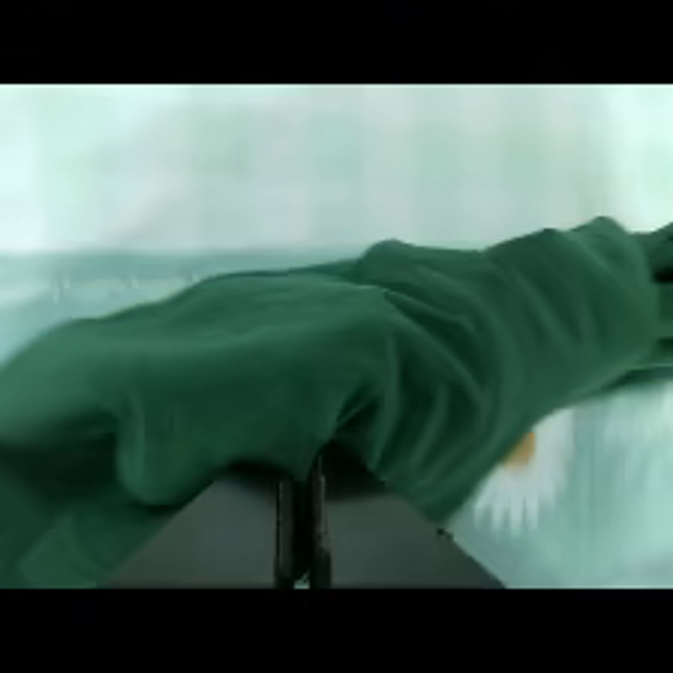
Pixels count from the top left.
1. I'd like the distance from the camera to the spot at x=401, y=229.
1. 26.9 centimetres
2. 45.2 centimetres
2
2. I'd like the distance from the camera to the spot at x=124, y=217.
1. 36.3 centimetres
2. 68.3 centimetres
1
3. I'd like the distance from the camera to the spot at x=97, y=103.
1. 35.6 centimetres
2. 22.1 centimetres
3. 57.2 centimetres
1
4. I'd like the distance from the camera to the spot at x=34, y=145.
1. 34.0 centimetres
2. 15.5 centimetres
1
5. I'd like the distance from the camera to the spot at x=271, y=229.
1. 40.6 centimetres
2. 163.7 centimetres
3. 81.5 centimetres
1
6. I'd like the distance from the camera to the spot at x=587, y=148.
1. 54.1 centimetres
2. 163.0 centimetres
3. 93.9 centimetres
1
